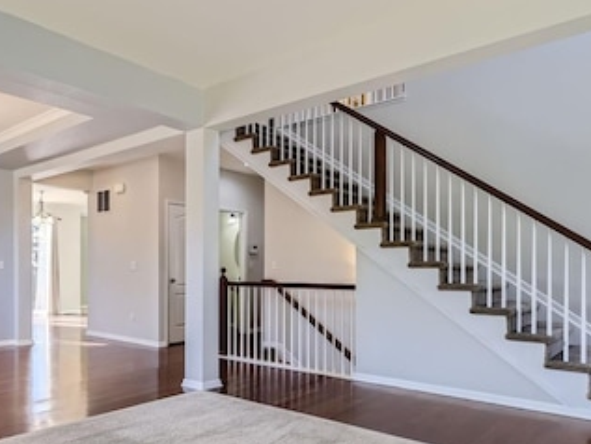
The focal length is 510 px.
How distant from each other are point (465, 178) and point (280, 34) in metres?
2.24

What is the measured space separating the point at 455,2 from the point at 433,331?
281cm

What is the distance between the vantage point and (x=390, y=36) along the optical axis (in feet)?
12.0

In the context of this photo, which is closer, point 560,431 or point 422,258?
point 560,431

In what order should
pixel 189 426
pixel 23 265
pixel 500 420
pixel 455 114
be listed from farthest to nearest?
pixel 23 265 → pixel 455 114 → pixel 500 420 → pixel 189 426

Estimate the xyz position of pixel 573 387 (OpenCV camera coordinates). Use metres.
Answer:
(2.03, 1.28, 4.34)

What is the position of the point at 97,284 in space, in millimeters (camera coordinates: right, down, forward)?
(-3224, 1013, 7868)

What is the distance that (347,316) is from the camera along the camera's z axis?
6.20 metres

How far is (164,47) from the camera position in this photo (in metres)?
3.83

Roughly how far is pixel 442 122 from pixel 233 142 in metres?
2.16

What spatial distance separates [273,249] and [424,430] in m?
4.37

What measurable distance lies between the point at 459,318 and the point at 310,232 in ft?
10.2

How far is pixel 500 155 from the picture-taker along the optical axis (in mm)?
5585

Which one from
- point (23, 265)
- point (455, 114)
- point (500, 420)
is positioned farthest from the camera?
point (23, 265)

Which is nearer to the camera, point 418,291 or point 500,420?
point 500,420

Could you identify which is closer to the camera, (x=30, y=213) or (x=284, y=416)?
(x=284, y=416)

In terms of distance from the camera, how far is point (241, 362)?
232 inches

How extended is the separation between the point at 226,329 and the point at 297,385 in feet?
5.17

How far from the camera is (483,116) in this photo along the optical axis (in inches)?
223

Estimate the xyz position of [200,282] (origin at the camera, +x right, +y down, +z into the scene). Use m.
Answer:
(-0.89, 0.57, 4.66)

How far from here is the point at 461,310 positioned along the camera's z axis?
15.6 feet

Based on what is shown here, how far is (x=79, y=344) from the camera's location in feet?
22.5

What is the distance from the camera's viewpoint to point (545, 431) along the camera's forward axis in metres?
3.90
